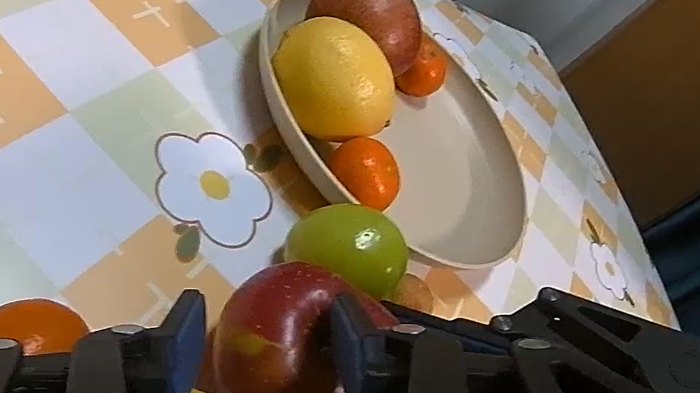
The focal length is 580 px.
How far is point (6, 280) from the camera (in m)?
0.17
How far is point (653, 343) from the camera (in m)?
0.17
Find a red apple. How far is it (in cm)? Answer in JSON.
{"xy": [275, 370], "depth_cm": 15.5}
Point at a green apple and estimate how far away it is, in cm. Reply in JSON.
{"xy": [352, 240], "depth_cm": 21.4}
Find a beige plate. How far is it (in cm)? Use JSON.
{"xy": [460, 208], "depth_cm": 33.6}
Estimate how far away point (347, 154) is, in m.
0.26
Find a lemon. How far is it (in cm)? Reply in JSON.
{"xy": [335, 76], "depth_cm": 25.6}
